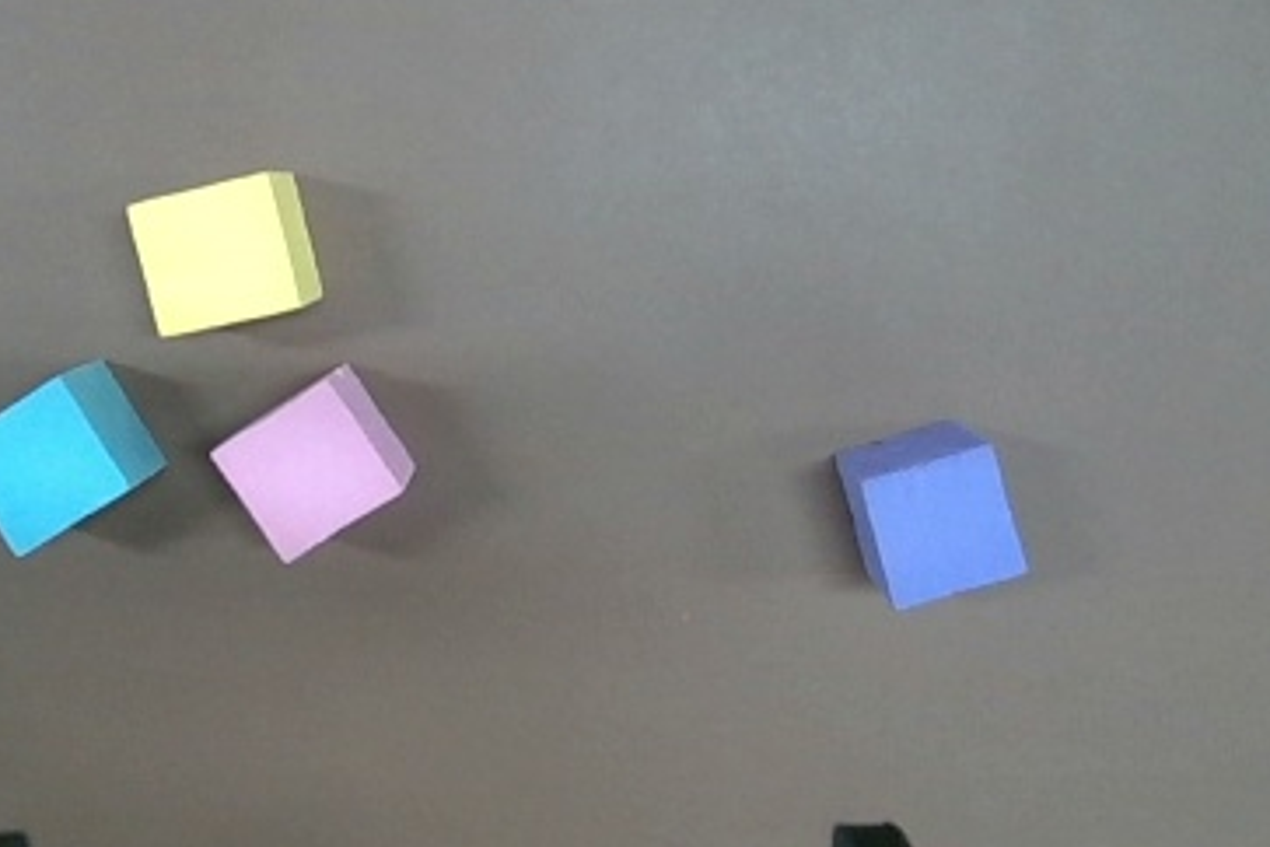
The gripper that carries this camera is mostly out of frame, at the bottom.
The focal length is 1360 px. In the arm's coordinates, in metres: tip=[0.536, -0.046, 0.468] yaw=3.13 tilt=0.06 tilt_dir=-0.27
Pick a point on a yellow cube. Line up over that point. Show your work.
Yellow cube: at (225, 250)
Spot straight below the gripper: (553, 378)
Gap right in the picture ≈ -0.135 m
Gap up in the picture ≈ 0.063 m
Picture right, in the arm's axes = (cos(yaw), sin(yaw)) = (cos(3.13), sin(3.13)) = (-1.000, 0.012)
Picture up, in the arm's axes = (-sin(yaw), cos(yaw)) = (-0.012, -1.000)
Move = gap right × picture right + gap up × picture up = -0.135 × (-1.000, 0.012) + 0.063 × (-0.012, -1.000) = (0.134, -0.065) m
New position = tip + move = (0.536, -0.046) + (0.134, -0.065) = (0.670, -0.111) m
Distance to move = √(0.134² + (-0.065)²) = 0.149 m
Lined up to begin with (within 0.02 m)? 0.149 ≥ 0.02, so no
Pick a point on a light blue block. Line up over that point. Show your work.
Light blue block: at (932, 519)
Spot straight below the gripper: (553, 378)
Gap right in the picture ≈ 0.162 m
Gap up in the picture ≈ -0.054 m
Picture right, in the arm's axes = (cos(yaw), sin(yaw)) = (cos(3.13), sin(3.13)) = (-1.000, 0.012)
Picture up, in the arm's axes = (-sin(yaw), cos(yaw)) = (-0.012, -1.000)
Move = gap right × picture right + gap up × picture up = 0.162 × (-1.000, 0.012) + (-0.054) × (-0.012, -1.000) = (-0.161, 0.056) m
New position = tip + move = (0.536, -0.046) + (-0.161, 0.056) = (0.375, 0.010) m
Distance to move = √((-0.161)² + 0.056²) = 0.170 m
Lined up to begin with (within 0.02 m)? 0.170 ≥ 0.02, so no
